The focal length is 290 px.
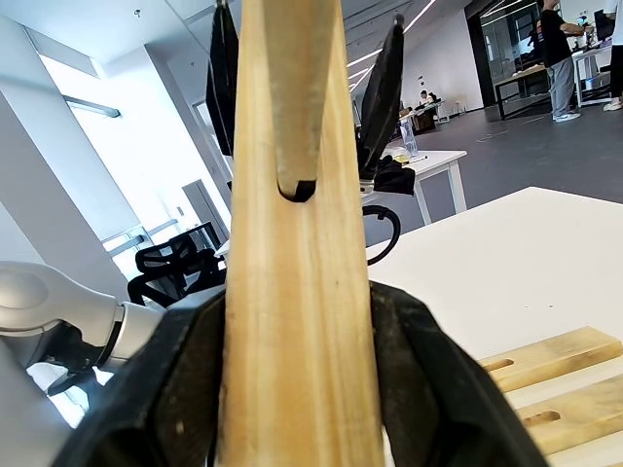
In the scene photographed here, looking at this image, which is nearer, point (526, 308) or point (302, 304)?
point (302, 304)

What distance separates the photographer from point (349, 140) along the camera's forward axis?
0.09 metres

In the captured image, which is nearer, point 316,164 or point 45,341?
point 316,164

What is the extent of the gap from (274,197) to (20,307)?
0.845 feet

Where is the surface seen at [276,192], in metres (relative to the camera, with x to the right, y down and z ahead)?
(-0.008, -0.020, 0.085)

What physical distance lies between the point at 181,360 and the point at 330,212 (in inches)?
2.07

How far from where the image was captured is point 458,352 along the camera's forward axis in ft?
0.20

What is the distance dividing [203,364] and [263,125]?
7.1 centimetres

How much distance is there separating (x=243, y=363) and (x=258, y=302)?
15 mm

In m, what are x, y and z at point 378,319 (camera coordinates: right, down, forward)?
(0.019, 0.015, 0.077)

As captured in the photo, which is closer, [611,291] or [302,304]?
[302,304]

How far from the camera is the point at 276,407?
7.0 centimetres

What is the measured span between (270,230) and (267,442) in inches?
2.07

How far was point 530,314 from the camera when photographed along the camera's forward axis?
383 millimetres

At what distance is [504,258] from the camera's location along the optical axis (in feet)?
1.68

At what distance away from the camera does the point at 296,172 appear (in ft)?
0.26

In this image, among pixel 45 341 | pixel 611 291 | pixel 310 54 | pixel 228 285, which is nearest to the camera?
pixel 310 54

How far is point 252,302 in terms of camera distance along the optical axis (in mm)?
76

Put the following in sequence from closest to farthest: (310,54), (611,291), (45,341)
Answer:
1. (310,54)
2. (45,341)
3. (611,291)

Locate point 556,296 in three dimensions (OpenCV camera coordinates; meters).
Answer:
(0.331, 0.047, 0.391)

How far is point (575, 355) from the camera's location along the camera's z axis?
11.50 inches

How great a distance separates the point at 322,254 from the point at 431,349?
35mm

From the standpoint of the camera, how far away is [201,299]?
3.08 inches
